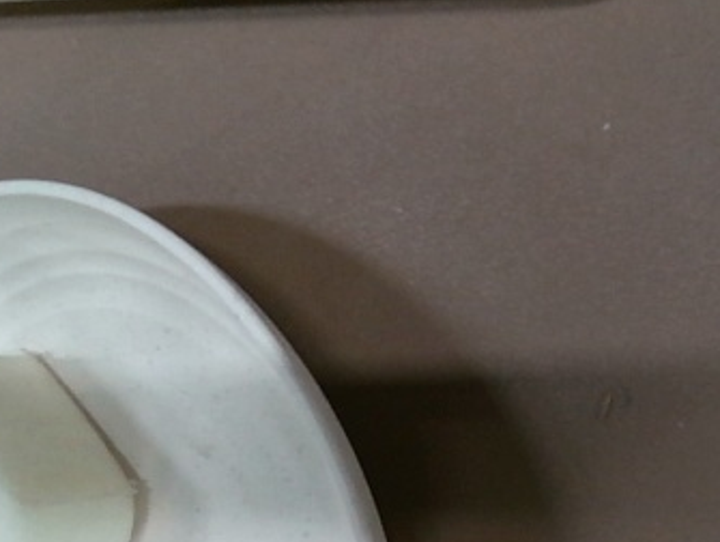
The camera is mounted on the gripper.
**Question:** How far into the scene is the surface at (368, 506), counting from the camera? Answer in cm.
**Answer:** 15.9

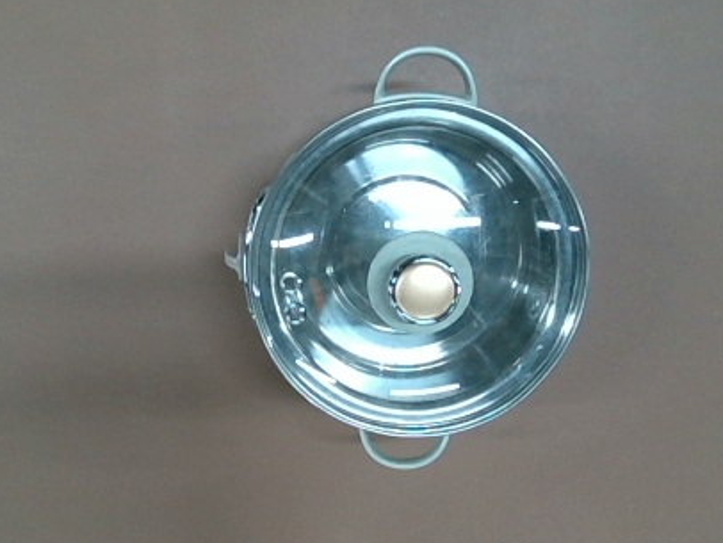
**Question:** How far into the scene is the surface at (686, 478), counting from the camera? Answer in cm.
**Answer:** 65.0

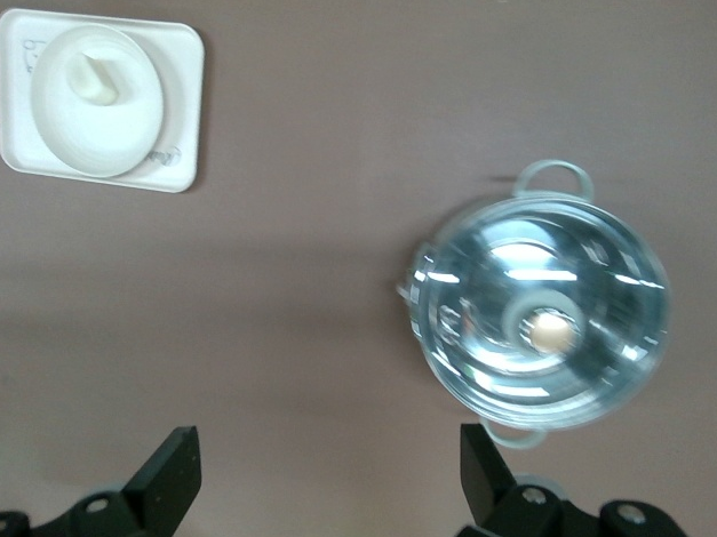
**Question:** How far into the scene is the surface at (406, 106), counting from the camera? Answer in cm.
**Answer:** 55.9

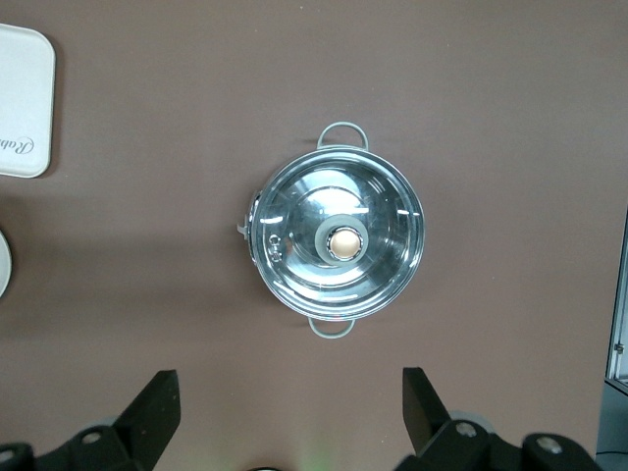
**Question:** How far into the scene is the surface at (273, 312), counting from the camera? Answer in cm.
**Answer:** 66.3

